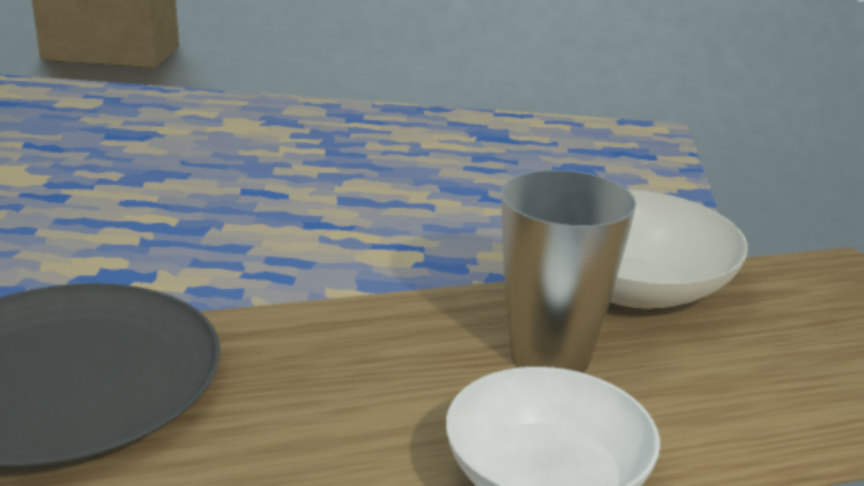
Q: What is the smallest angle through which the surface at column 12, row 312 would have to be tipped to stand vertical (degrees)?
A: 67
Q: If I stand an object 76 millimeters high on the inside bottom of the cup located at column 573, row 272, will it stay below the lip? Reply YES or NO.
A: YES
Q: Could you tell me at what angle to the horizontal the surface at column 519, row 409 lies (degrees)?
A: 50
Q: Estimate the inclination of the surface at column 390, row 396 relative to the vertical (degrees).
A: 90
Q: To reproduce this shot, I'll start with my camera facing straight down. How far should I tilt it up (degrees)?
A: 63
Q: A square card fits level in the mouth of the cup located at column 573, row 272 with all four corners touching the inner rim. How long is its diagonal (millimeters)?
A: 83
